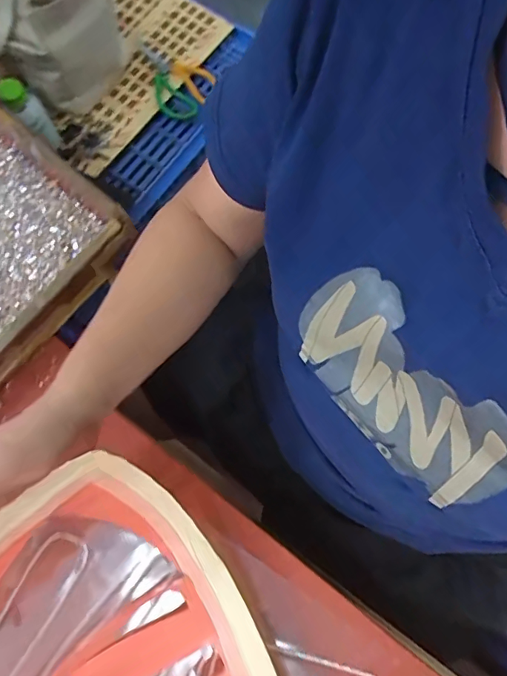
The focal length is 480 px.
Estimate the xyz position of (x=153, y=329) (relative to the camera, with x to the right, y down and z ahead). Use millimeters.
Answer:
(-80, -7, 380)

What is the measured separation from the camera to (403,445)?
11.84 inches

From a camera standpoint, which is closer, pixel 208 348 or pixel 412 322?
pixel 412 322

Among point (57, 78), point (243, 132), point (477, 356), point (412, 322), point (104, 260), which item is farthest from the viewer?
point (57, 78)

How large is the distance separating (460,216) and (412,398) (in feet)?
0.356

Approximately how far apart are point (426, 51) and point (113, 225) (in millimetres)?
298

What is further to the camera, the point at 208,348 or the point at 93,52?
the point at 93,52

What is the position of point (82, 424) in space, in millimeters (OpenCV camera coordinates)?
(-114, 58, 319)

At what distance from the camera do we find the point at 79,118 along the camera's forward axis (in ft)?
2.685

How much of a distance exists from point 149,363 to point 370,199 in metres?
0.207

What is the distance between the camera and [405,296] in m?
0.260

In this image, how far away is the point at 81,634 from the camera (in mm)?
377

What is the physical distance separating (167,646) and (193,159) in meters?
0.720

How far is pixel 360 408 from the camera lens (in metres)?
0.316

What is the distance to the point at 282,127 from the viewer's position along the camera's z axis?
0.925 feet

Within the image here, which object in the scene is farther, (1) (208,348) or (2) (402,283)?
(1) (208,348)

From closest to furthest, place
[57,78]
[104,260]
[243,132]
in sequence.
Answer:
[243,132] → [104,260] → [57,78]

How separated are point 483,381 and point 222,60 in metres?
0.842

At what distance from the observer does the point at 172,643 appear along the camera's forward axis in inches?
14.14

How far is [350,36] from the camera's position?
234 millimetres

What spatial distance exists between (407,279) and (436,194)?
4.8 centimetres

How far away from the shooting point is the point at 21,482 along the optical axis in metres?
0.280

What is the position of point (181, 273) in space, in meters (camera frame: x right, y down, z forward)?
(-0.060, -0.053, 0.395)
